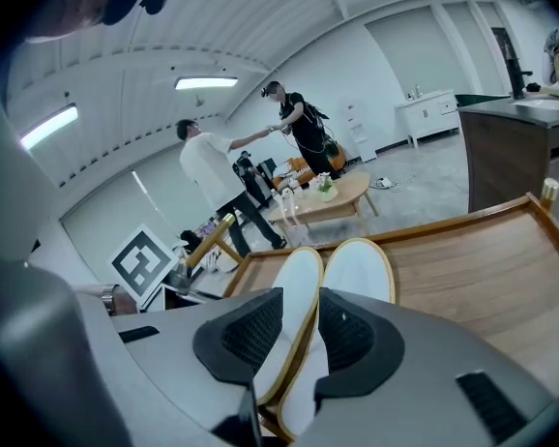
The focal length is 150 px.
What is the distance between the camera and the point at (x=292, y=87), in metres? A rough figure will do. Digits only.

2.36

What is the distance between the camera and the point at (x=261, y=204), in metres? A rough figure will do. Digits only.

3.78

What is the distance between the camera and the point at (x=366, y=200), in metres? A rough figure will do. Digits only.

1.44

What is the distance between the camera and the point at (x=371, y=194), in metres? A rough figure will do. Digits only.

1.46

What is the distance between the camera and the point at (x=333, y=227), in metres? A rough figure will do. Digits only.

1.46

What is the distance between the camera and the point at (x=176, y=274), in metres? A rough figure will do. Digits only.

0.17

